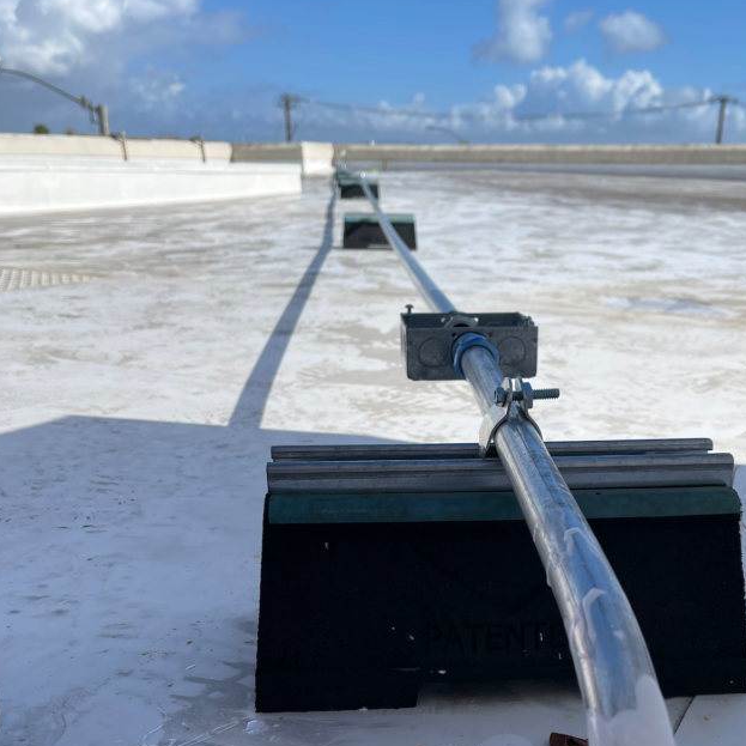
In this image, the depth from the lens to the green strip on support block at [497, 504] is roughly 0.632 m.
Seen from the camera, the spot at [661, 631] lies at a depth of 0.641 m.
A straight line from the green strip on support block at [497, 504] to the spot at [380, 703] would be 0.120 m long.
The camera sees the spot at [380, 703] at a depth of 0.630 m.
